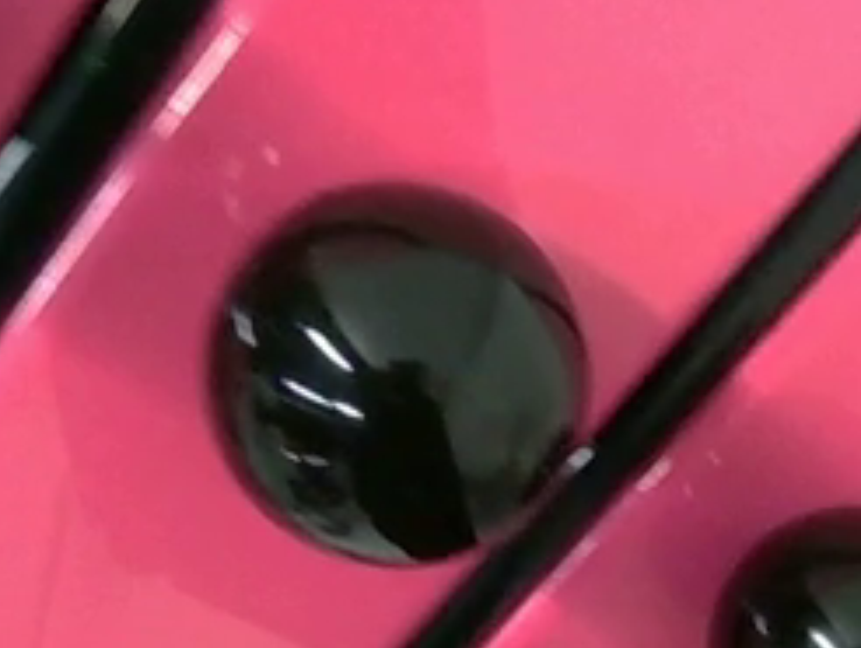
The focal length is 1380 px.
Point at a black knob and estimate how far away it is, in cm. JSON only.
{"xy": [400, 348], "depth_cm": 10.3}
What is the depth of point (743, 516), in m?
0.144
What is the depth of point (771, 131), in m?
0.119
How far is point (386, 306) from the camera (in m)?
0.103
